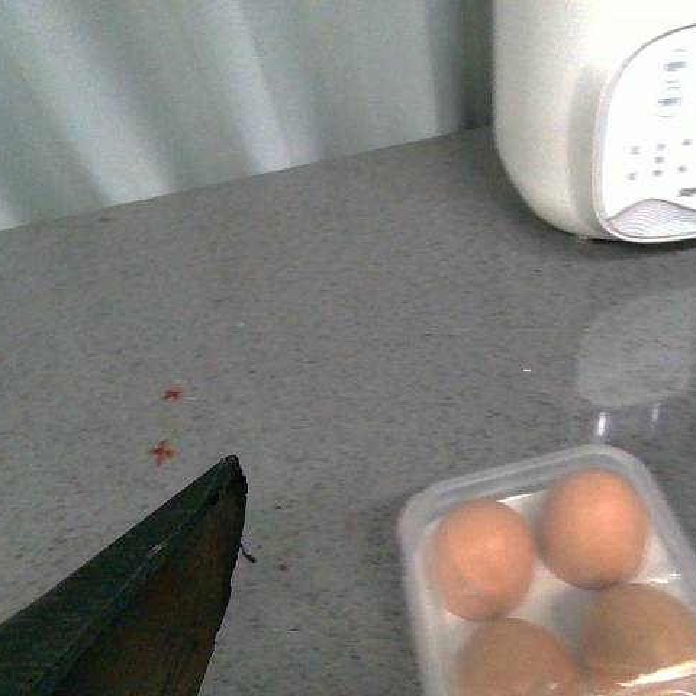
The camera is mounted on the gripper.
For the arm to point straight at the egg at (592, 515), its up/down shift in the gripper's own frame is 3.2 inches down.
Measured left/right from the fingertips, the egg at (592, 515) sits 2.0 inches to the right.
